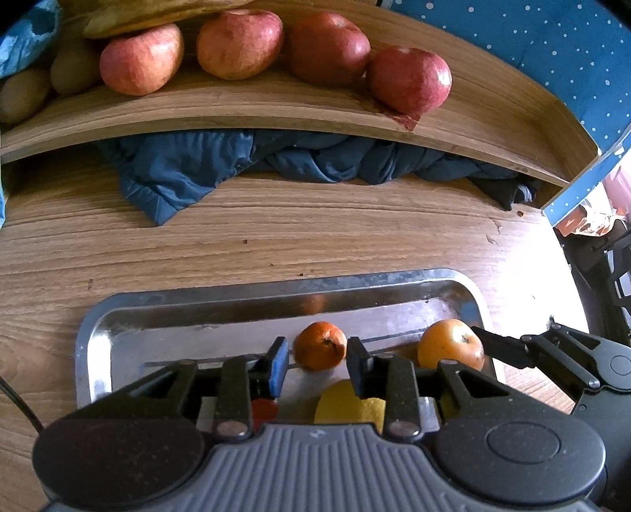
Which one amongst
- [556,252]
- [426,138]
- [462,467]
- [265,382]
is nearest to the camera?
[462,467]

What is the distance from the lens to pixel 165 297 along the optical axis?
6.43 inches

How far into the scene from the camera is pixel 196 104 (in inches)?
6.60

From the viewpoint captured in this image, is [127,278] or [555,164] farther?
[555,164]

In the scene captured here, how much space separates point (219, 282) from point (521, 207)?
37.2 centimetres

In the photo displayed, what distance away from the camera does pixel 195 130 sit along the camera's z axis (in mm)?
176

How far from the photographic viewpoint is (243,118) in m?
0.175

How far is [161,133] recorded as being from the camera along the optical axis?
0.170 metres

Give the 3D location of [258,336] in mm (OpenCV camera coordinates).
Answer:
(-38, 42, 180)

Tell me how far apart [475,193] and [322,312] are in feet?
0.785

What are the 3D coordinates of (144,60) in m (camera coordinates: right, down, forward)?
(-0.113, -0.138, 0.128)

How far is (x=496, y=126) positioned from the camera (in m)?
0.256

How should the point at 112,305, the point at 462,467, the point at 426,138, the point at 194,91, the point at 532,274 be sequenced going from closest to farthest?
the point at 462,467, the point at 112,305, the point at 194,91, the point at 426,138, the point at 532,274

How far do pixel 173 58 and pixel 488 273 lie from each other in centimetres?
32.5

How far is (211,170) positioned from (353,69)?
133 mm

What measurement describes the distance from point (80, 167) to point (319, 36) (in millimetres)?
242

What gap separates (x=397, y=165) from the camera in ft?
0.811

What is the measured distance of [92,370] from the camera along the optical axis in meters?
0.133

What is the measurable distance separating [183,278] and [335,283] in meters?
0.105

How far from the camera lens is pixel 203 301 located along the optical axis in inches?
6.62

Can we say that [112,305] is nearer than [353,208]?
Yes

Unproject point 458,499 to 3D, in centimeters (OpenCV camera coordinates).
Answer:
(2.6, 4.1, 3.6)

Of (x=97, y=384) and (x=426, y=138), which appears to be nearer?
(x=97, y=384)
